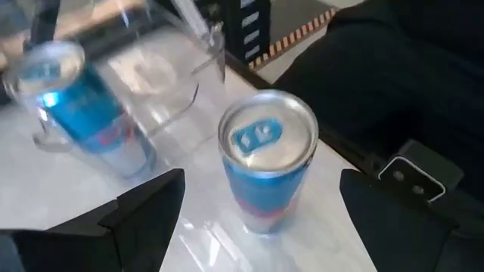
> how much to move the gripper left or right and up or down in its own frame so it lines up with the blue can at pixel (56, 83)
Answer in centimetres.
Left by 13.1 centimetres, up by 3.5 centimetres
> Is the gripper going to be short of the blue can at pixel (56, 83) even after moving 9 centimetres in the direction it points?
Nope
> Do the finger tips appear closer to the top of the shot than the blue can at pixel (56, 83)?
Nope
